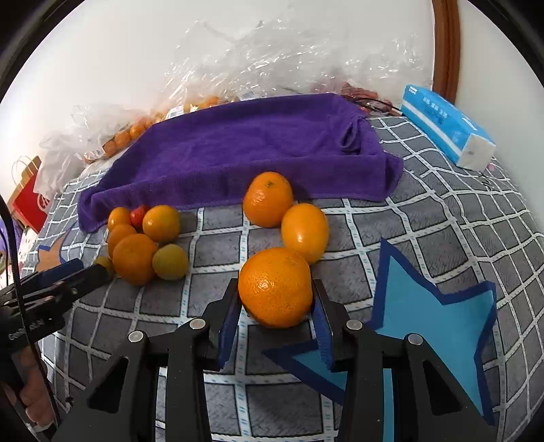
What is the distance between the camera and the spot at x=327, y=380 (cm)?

8.3 cm.

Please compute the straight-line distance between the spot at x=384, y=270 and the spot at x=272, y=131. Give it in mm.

225 mm.

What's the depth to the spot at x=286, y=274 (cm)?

9.7 cm.

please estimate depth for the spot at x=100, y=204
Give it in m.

0.178 m.

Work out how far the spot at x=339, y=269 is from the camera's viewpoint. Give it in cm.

13.0 cm.

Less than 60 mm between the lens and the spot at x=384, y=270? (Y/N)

N.

